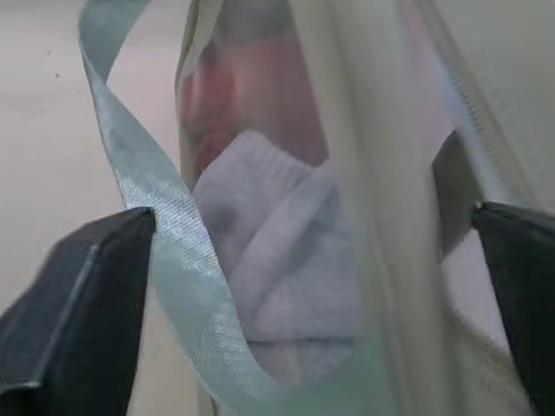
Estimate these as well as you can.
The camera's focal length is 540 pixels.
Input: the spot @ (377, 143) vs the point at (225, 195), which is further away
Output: the point at (225, 195)
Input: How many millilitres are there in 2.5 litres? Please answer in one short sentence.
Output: There are 2500 millilitres in 2.5 litres.
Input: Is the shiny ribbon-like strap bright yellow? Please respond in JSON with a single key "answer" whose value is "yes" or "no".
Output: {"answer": "no"}
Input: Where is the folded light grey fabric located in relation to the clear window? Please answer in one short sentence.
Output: The folded light grey fabric is behind the clear window.
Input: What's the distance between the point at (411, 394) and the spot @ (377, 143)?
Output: 4.4cm
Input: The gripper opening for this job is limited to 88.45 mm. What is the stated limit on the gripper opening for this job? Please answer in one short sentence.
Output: The gripper opening is limited to 88.45 mm.
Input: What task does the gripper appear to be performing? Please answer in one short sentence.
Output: The gripper appears to be reaching for or handling a bag with a clear window.
